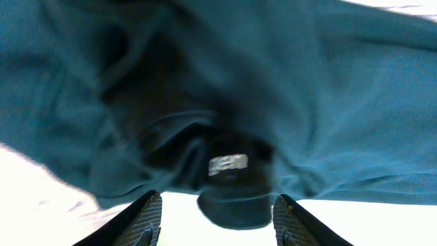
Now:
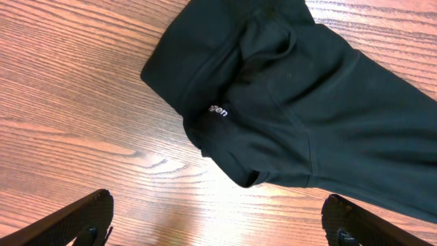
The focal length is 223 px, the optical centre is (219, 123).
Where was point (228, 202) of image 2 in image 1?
[183, 227]
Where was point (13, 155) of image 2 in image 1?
out of view
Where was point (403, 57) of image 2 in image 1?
out of view
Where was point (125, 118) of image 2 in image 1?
out of view
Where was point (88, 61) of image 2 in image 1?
out of view
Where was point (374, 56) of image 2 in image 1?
out of view
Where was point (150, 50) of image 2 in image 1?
out of view
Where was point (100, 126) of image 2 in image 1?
out of view
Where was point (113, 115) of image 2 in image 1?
out of view
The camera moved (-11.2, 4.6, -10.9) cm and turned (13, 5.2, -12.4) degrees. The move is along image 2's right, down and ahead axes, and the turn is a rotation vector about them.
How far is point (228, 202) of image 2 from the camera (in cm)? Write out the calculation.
In image 1: (183, 227)
Lens distortion: small
Without the rotation = (183, 227) rotated by (-13, -5.2, 12.4) degrees = (123, 286)
Shift in x = 123 - 228 = -105 px
Pixels from centre = 123 - 219 = -96 px
Depth = (focal length * move right - pixels from centre * move ahead) / shift = (223 * (-11.2) - (-96) * (-10.9)) / (-105) = (-2497.6 - 1046.4) / (-105) = -3544 / (-105) = 33.8 cm
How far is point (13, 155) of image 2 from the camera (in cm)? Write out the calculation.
In image 1: out of view, so can't triangulate
Depth ~ 30.5 cm
